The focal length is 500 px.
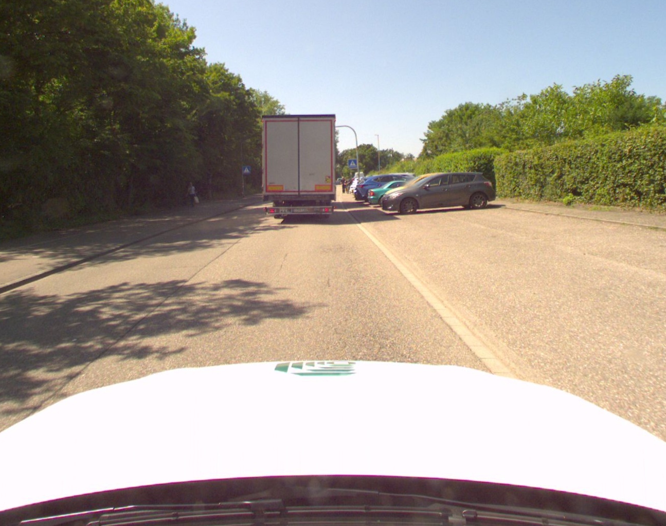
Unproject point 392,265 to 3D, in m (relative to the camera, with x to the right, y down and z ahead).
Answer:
(1.02, -0.01, 9.00)

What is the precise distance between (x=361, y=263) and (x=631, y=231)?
6.03m

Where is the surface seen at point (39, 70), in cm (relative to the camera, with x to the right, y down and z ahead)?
(-944, -602, 1475)

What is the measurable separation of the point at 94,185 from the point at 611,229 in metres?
22.4

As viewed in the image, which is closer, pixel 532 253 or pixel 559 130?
pixel 532 253

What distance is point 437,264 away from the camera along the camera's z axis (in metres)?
8.65

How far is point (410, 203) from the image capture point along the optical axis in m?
19.0

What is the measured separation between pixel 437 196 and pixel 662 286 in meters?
12.9

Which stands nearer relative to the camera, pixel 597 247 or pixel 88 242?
pixel 597 247

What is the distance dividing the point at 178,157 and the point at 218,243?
63.0 feet

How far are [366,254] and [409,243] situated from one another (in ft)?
4.90

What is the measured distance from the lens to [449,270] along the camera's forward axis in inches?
322

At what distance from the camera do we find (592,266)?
302 inches

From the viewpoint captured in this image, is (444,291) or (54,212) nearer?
(444,291)

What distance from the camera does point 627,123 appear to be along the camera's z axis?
1617 cm

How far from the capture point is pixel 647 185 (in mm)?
13133

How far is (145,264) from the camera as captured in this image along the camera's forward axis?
10.5 metres

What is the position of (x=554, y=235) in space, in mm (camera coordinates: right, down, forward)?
(4775, -642, 11110)

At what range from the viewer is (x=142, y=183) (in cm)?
2882

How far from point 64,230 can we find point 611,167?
18.4 m

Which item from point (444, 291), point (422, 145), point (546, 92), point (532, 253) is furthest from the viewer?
point (422, 145)

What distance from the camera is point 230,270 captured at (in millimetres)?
9017

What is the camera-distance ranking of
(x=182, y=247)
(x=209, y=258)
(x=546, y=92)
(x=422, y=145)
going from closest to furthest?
1. (x=209, y=258)
2. (x=182, y=247)
3. (x=546, y=92)
4. (x=422, y=145)
